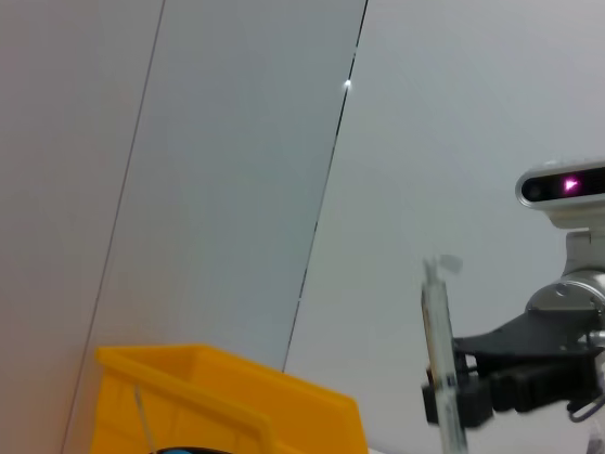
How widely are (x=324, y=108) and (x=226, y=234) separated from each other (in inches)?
10.35

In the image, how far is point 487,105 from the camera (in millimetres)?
883

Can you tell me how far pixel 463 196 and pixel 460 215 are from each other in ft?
0.08

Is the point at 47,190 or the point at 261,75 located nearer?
the point at 47,190

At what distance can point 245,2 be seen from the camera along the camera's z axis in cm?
70.2

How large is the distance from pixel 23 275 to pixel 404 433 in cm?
56.3

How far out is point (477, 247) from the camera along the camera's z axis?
2.851ft

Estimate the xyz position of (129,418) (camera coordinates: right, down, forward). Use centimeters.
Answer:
(-14.2, 15.8, 54.2)

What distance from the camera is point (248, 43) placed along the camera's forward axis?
72.2cm

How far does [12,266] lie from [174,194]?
0.19 meters

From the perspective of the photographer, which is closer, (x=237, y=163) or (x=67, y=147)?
(x=67, y=147)

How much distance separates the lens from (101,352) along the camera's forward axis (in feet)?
1.83

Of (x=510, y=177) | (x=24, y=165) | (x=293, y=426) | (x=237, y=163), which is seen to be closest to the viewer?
(x=24, y=165)

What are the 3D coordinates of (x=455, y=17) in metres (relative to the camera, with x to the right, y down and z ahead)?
(0.208, -0.284, 0.910)

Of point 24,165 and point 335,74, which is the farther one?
point 335,74

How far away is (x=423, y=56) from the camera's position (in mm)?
922

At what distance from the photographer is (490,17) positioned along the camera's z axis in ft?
2.93

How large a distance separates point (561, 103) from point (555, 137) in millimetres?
43

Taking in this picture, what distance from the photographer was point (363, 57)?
95.6 cm

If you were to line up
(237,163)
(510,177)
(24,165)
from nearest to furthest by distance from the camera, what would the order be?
(24,165) < (237,163) < (510,177)

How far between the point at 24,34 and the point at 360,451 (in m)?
0.42

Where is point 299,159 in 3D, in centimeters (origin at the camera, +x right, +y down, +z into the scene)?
(-0.4, -8.9, 87.4)

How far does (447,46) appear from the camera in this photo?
35.85 inches
